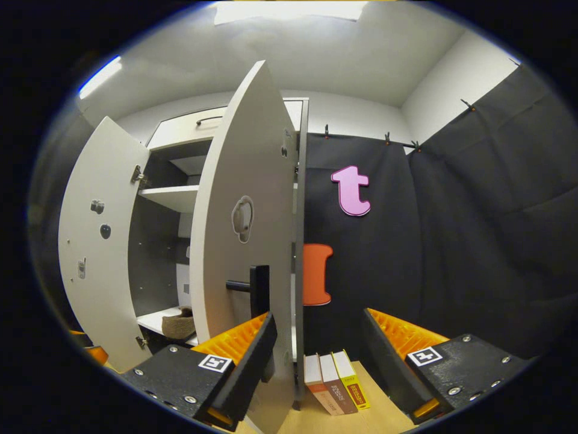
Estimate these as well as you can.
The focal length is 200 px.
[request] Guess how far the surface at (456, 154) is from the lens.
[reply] Approx. 22 in.
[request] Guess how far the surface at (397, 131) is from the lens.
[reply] Approx. 58 in.
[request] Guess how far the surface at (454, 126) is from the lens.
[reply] Approx. 23 in.
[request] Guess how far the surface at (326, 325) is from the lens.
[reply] Approx. 26 in.
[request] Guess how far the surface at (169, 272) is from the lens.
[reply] Approx. 25 in.
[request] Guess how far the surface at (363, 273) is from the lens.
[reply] Approx. 29 in.
